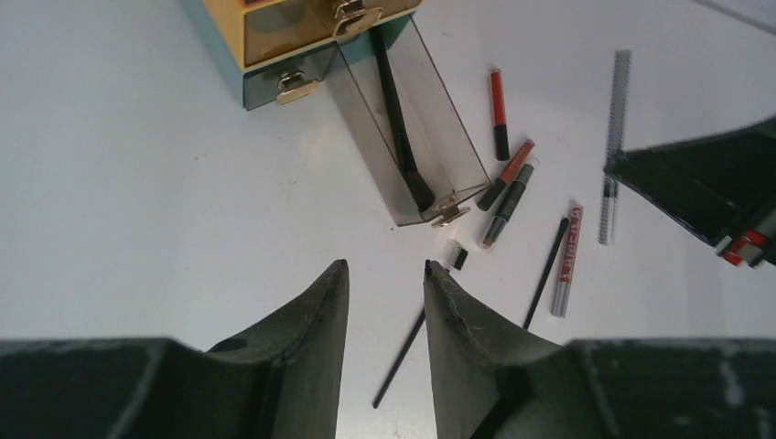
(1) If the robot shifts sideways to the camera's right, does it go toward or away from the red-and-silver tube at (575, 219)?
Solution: toward
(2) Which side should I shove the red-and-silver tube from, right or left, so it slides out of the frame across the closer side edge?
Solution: left
